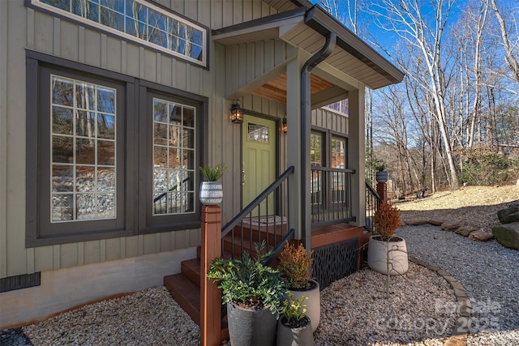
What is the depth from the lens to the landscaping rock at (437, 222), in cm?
607.0
